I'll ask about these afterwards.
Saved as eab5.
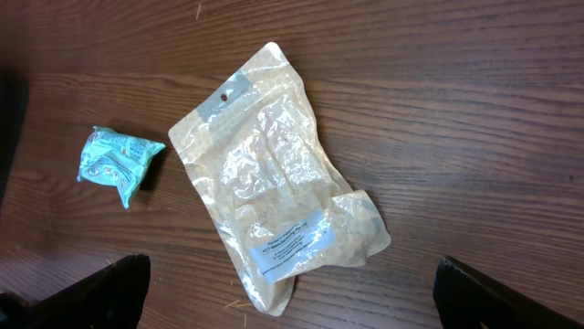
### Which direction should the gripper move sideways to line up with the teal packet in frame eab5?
left

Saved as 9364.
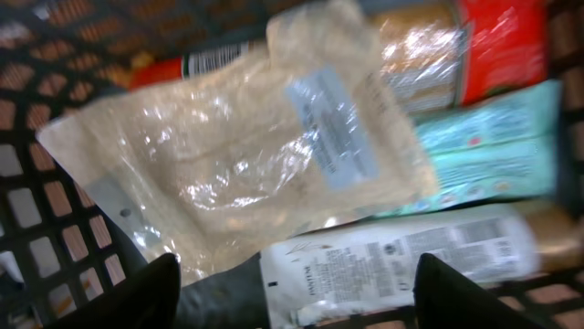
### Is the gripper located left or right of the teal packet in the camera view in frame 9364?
left

